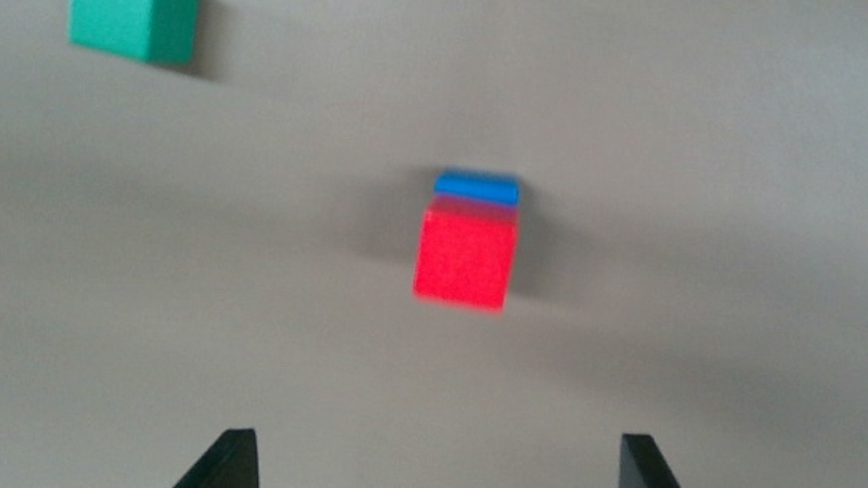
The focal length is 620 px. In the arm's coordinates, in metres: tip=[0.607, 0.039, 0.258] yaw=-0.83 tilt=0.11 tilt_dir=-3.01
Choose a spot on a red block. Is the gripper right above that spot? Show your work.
Red block: pixel (469, 236)
Going straight down, the gripper lands at: (481, 276)
Offset right in the image ~ -0.006 m
Offset up in the image ~ 0.020 m
Image right, in the arm's axes = (cos(yaw), sin(yaw)) = (cos(-0.83), sin(-0.83)) = (0.675, -0.738)
Image up, in the arm's axes = (-sin(yaw), cos(yaw)) = (0.738, 0.675)
Move = offset right * image right + offset up * image up = -0.006 * (0.675, -0.738) + 0.020 * (0.738, 0.675) = (0.011, 0.018) m
Target = tip + move = (0.607, 0.039) + (0.011, 0.018) = (0.618, 0.057) m
Distance to move = sqrt(0.011**2 + 0.018**2) = 0.021 m
Lined up (within 0.02 m)? 0.021 >= 0.02, so no
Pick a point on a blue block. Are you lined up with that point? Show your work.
Blue block: pixel (493, 188)
Going straight down, the gripper lands at: (481, 276)
Offset right in the image ~ 0.004 m
Offset up in the image ~ 0.036 m
Image right, in the arm's axes = (cos(yaw), sin(yaw)) = (cos(-0.83), sin(-0.83)) = (0.675, -0.738)
Image up, in the arm's axes = (-sin(yaw), cos(yaw)) = (0.738, 0.675)
Move = offset right * image right + offset up * image up = 0.004 * (0.675, -0.738) + 0.036 * (0.738, 0.675) = (0.029, 0.021) m
Target = tip + move = (0.607, 0.039) + (0.029, 0.021) = (0.636, 0.060) m
Distance to move = sqrt(0.029**2 + 0.021**2) = 0.036 m
Lined up (within 0.02 m)? 0.036 >= 0.02, so no
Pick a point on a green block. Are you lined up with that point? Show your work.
Green block: pixel (128, 13)
Going straight down, the gripper lands at: (481, 276)
Offset right in the image ~ -0.202 m
Offset up in the image ~ 0.139 m
Image right, in the arm's axes = (cos(yaw), sin(yaw)) = (cos(-0.83), sin(-0.83)) = (0.675, -0.738)
Image up, in the arm's axes = (-sin(yaw), cos(yaw)) = (0.738, 0.675)
Move = offset right * image right + offset up * image up = -0.202 * (0.675, -0.738) + 0.139 * (0.738, 0.675) = (-0.034, 0.243) m
Target = tip + move = (0.607, 0.039) + (-0.034, 0.243) = (0.573, 0.282) m
Distance to move = sqrt((-0.034)**2 + 0.243**2) = 0.245 m
Lined up (within 0.02 m)? 0.245 >= 0.02, so no
